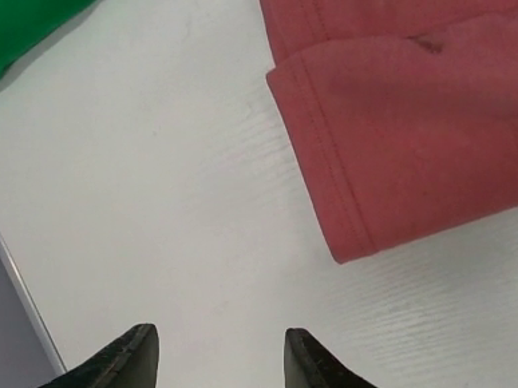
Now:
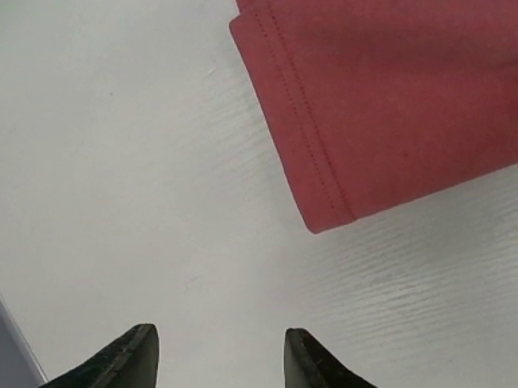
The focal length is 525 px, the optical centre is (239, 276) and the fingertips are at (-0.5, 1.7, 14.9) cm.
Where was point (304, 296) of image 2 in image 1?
[328, 321]
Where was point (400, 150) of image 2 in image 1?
[420, 190]
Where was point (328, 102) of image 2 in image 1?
[354, 145]
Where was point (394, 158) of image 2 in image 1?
[414, 197]
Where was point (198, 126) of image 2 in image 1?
[234, 163]
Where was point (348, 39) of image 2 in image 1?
[373, 91]
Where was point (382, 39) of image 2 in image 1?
[404, 91]
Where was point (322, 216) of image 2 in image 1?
[347, 248]
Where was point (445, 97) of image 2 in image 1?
[460, 143]
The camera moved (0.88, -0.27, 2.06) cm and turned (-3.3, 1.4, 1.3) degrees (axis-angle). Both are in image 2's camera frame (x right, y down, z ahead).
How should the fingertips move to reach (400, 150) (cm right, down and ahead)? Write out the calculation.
Same point in image 1: (420, 190)
Lens distortion: small
With the camera's turn undone = (420, 190) rotated by (3.3, -1.4, -1.3) degrees = (405, 155)
Parallax in x = 405 - 400 = 5 px, too small to triangulate
Depth ~ 21.3 cm
Right of the camera = (x - centre x) * depth / focal length = (400 - 239) * 21.3 / 525 = 6.5 cm
Down from the camera = (y - centre y) * depth / focal length = (150 - 276) * 21.3 / 525 = -5.1 cm
Offset = (right, down, depth) - fingertips = (6.5, -5.1, 21.3) - (-0.5, 1.7, 14.9) = (7.0, -6.8, 6.4) cm
Between the fingers? no
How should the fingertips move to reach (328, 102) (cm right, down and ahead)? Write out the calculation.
Same point in image 1: (354, 145)
Lens distortion: small, but the shift is too small to rely on once the turn is undone
Depth ~ 21.6 cm
Right of the camera = (x - centre x) * depth / focal length = (328 - 239) * 21.6 / 525 = 3.7 cm
Down from the camera = (y - centre y) * depth / focal length = (102 - 276) * 21.6 / 525 = -7.2 cm
Offset = (right, down, depth) - fingertips = (3.7, -7.2, 21.6) - (-0.5, 1.7, 14.9) = (4.2, -8.9, 6.7) cm
Between the fingers? no
